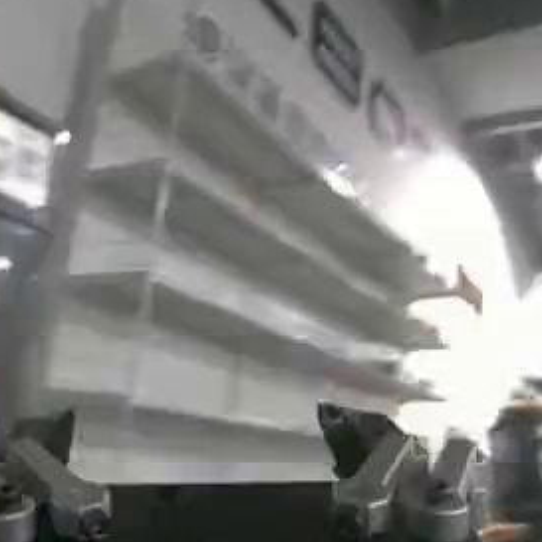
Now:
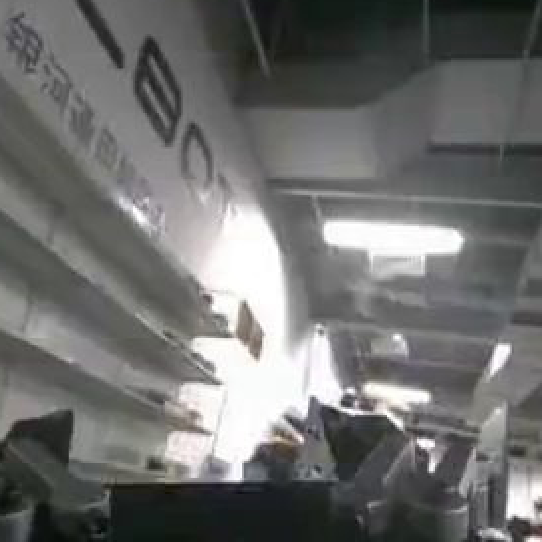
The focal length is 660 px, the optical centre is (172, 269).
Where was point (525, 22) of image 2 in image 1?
out of view
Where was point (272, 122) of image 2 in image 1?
[463, 59]
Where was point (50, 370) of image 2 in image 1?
[277, 350]
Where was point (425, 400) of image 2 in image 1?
out of view
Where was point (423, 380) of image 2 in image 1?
out of view
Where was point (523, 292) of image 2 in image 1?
out of view
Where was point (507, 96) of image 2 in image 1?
out of view
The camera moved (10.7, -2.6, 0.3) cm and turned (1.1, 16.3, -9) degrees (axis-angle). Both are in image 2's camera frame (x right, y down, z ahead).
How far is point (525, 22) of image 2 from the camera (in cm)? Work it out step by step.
Match in image 1: out of view, so can't triangulate
Depth by eye ≈ 444.9 cm
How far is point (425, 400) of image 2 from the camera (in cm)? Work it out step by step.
Match in image 1: out of view, so can't triangulate
Depth by eye ≈ 821.7 cm
